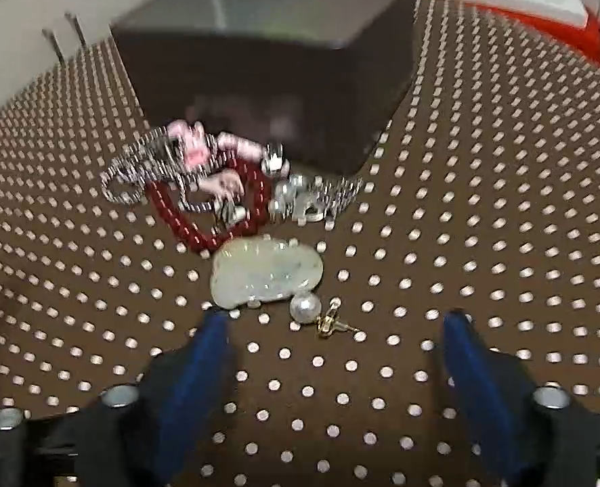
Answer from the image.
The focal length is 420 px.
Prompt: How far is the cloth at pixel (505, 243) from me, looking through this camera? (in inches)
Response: 6.3

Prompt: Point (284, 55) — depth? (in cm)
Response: 15.2

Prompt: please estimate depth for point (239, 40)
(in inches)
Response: 6.1

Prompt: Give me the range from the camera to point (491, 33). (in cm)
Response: 26.4

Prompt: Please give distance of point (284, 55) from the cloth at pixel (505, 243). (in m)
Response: 0.118

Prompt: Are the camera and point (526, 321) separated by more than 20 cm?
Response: no

